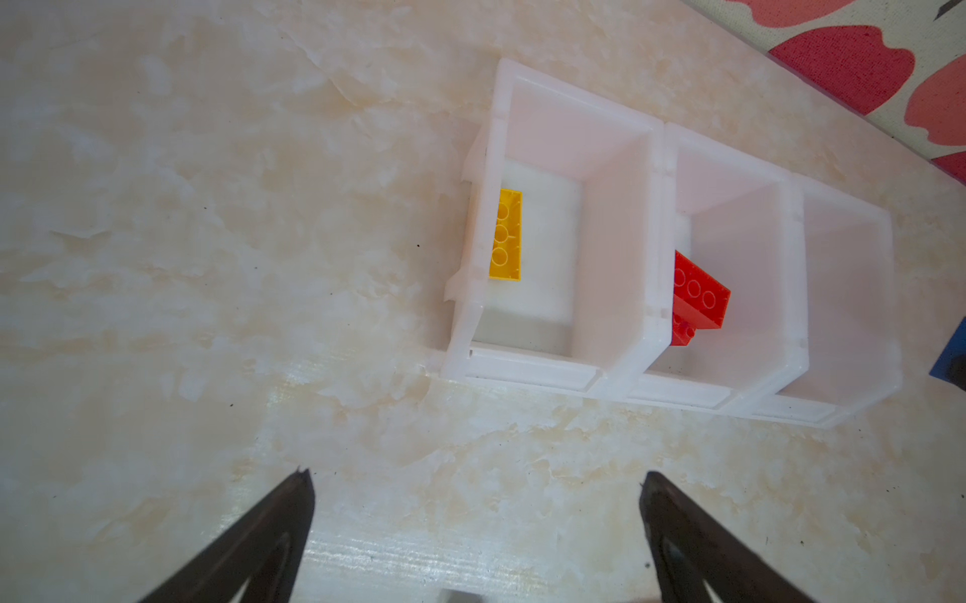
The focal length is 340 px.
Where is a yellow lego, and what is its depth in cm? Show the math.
Pixel: (504, 258)
Edge pixels: (505, 280), (506, 189)
Size in pixels = √((506 - 505)² + (280 - 189)²) = 91 px
Actual size ≈ 6.4 cm
Depth = focal length · actual size / size in pixels = 340 · 6.4 / 91 = 23.9 cm
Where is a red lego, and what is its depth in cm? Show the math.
Pixel: (702, 296)
Edge pixels: (679, 315), (709, 275)
Size in pixels = √((709 - 679)² + (315 - 275)²) = 50 px
Actual size ≈ 3.7 cm
Depth = focal length · actual size / size in pixels = 340 · 3.7 / 50 = 25.2 cm
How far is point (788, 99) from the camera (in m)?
0.40
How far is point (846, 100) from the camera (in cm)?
45.9
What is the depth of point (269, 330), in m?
0.22
